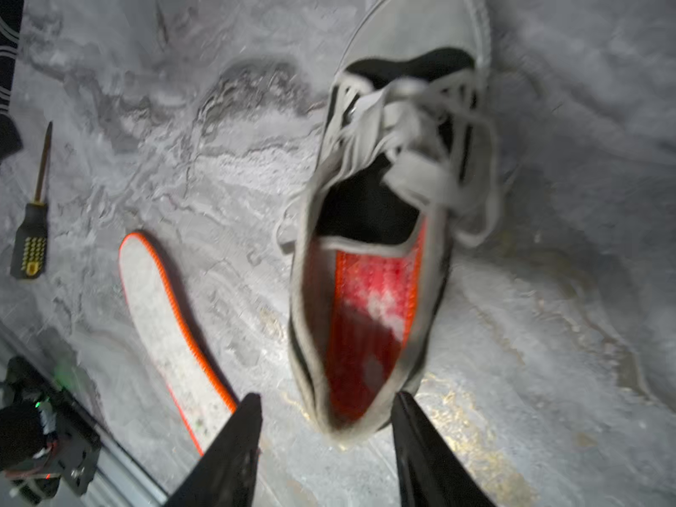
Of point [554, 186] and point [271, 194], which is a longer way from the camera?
point [271, 194]
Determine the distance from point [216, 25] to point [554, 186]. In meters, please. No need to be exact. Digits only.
0.29
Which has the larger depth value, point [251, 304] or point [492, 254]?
point [251, 304]
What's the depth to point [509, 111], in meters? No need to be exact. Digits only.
0.17
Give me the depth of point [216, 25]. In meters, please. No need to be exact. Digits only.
0.24
